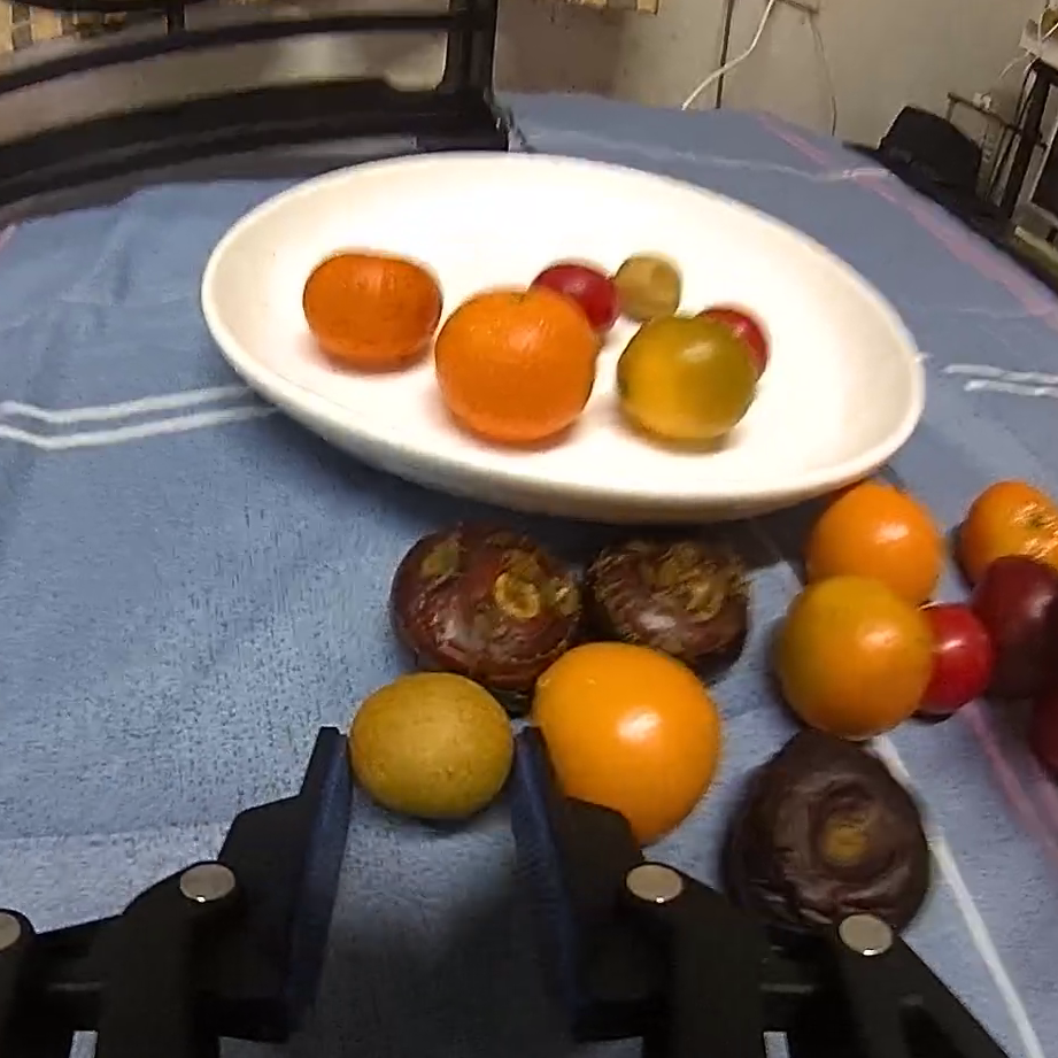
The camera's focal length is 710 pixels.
Q: Please state which is smaller in reality, the green-yellow fruit at x=427, y=746 or the yellow-green tomato at x=682, y=372.
A: green-yellow fruit
Q: For the red tomato at x=964, y=647 to reach the location of the yellow-green tomato at x=682, y=372, what distances along the camera's left/right, up/down and forward/back are needed? Measure in meters.
A: left: 0.061; up: 0.073; forward: 0.043
Q: On the screen, to get to the green-yellow fruit at x=427, y=746, which vertical direction does the yellow-green tomato at x=682, y=372 need to take?
A: down
Q: Which horizontal direction does the green-yellow fruit at x=427, y=746 take toward the red tomato at x=964, y=647 in this image, right or left?
A: right
Q: The white plate at x=836, y=403 is fixed in place; which horizontal direction should the green-yellow fruit at x=427, y=746 be shifted to reach it?
A: right
Q: With respect to the yellow-green tomato at x=682, y=372, where is the green-yellow fruit at x=427, y=746 in depth from the camera: closer or farther?
A: closer
